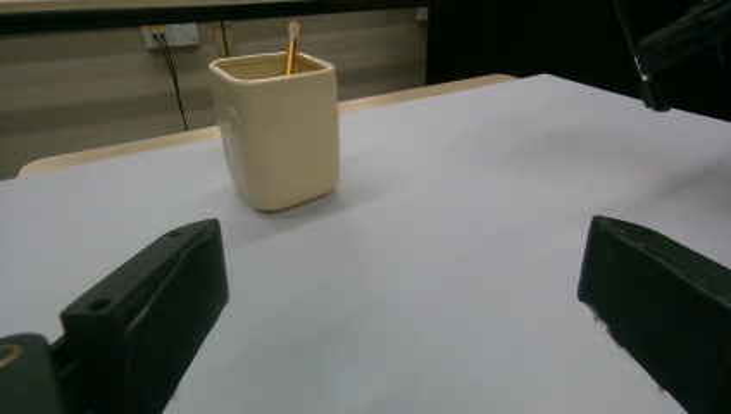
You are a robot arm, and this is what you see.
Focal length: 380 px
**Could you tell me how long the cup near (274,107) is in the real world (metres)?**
0.135

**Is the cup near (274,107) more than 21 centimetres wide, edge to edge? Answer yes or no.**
No

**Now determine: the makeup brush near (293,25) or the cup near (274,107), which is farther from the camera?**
makeup brush

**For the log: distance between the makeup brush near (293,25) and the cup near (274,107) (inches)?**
4.1

